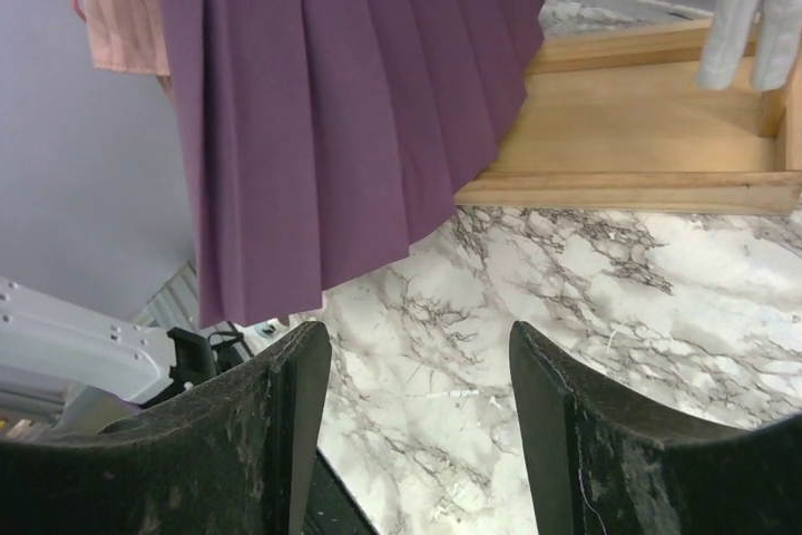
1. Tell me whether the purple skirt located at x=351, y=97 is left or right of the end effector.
Left
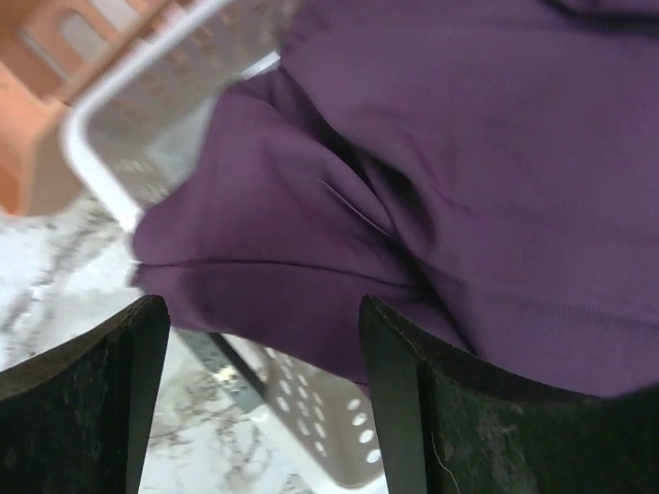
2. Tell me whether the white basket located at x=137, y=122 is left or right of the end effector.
Left
